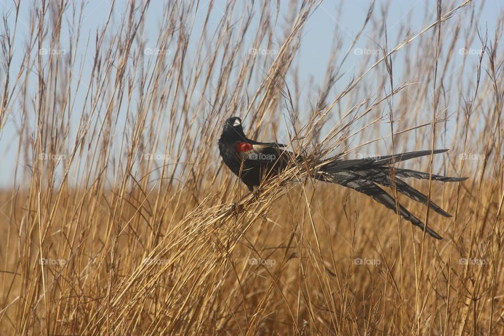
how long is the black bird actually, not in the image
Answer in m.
Around 0.45 metres.
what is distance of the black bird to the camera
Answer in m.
Around 1.21 metres.
